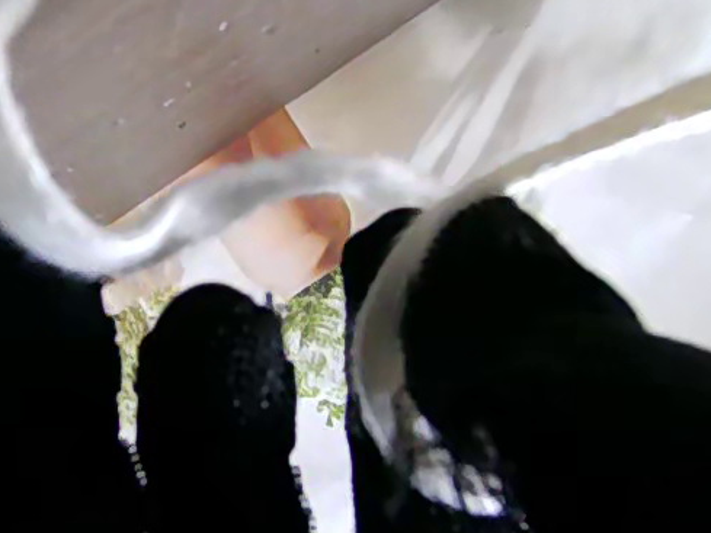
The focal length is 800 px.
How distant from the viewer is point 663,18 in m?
0.568

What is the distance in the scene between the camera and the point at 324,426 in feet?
1.824

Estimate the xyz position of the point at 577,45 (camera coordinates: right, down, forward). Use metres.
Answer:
(0.138, -0.141, 0.560)

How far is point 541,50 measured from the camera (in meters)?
0.557

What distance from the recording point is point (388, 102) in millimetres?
545

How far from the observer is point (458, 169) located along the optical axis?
0.557 meters

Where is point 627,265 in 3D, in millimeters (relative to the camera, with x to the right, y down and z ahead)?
(178, 1, 586)

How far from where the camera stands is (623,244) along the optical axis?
58.1 centimetres

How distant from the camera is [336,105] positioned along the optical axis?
53.7 centimetres

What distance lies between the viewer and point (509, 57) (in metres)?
0.554

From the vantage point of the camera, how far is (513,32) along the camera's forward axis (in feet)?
1.808
